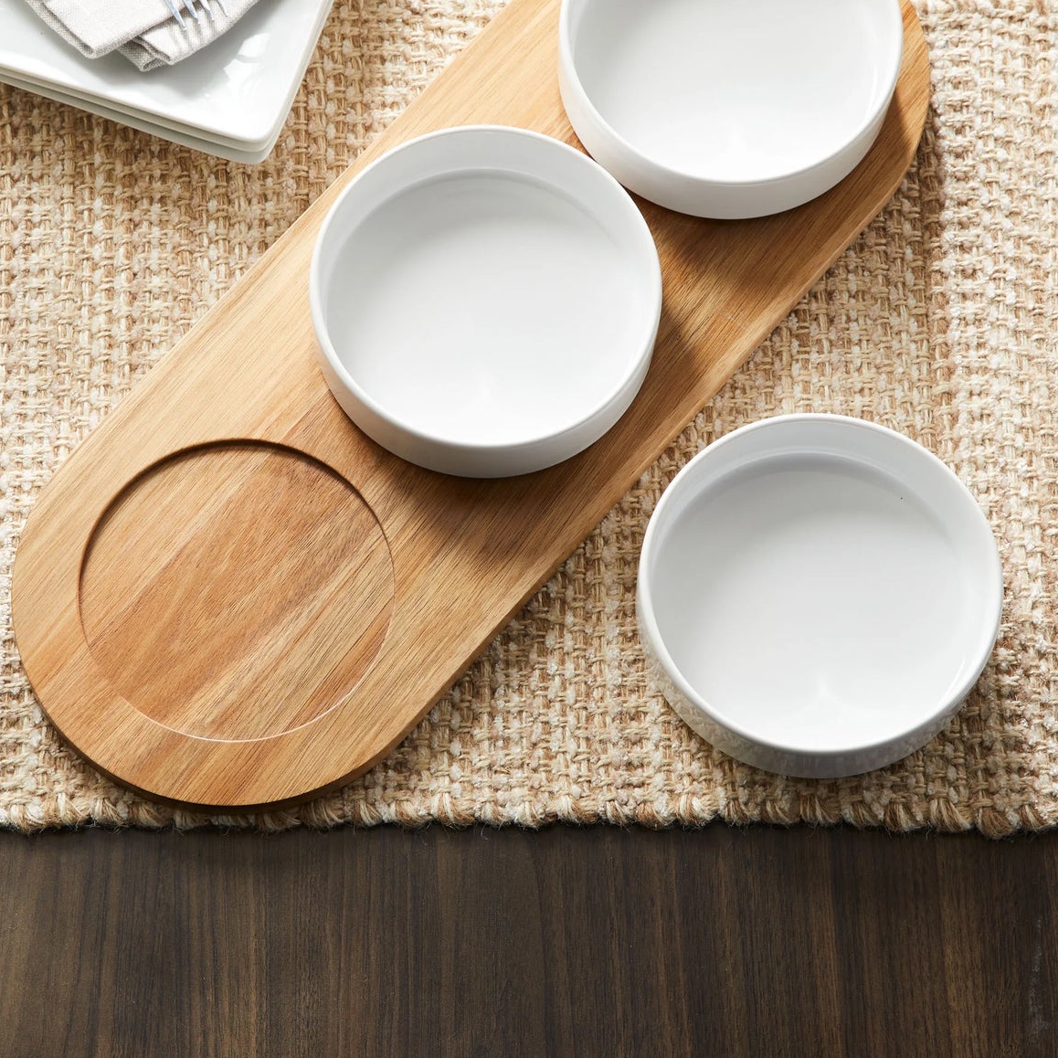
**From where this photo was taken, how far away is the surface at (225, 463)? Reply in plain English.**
836 millimetres from the camera.

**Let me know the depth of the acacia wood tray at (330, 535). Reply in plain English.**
Close to 831 millimetres.

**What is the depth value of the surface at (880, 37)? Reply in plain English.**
Roughly 874 millimetres from the viewpoint.

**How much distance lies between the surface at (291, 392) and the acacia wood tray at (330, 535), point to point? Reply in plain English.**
Estimated: 62 millimetres.

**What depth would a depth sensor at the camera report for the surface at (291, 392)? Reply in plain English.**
838 millimetres, roughly.

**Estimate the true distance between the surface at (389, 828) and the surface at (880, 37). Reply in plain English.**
I'd say 399 millimetres.

